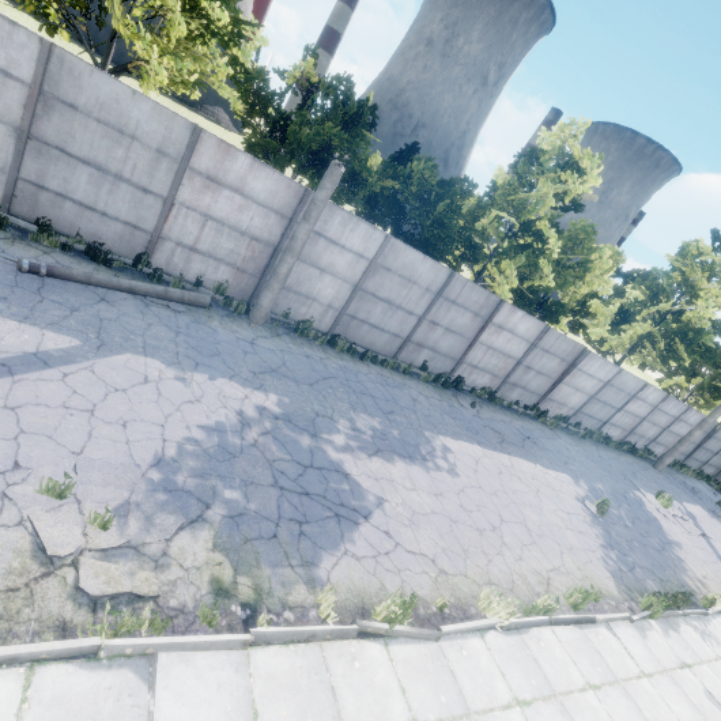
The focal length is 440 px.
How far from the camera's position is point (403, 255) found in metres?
13.7

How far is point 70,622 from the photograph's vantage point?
157 inches

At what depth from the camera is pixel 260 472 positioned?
7156mm

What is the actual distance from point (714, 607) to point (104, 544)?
53.4 ft

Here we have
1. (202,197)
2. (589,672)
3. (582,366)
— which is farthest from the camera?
(582,366)

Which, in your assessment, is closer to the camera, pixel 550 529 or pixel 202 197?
pixel 202 197

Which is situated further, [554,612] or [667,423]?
[667,423]

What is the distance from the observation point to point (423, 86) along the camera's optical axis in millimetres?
77440

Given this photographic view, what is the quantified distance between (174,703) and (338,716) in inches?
70.5

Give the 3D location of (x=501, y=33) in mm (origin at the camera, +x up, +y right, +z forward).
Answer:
(56030, 23919, 75386)

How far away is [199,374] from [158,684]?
5.42 metres

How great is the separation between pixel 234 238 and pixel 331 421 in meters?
5.64

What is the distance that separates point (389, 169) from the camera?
52.4 ft

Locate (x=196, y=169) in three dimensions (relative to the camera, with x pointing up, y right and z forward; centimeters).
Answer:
(462, -398, 1027)

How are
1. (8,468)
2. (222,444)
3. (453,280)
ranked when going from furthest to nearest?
(453,280) → (222,444) → (8,468)

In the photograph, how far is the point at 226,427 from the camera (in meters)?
7.61

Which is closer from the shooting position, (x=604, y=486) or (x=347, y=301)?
(x=347, y=301)

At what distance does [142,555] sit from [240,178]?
8.99 meters

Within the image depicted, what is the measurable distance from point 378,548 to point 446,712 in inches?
89.7

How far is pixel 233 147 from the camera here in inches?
406

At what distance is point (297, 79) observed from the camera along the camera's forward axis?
1509 centimetres

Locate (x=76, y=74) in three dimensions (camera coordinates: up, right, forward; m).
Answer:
(5.85, -5.80, 8.53)

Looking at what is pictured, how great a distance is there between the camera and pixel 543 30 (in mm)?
79658
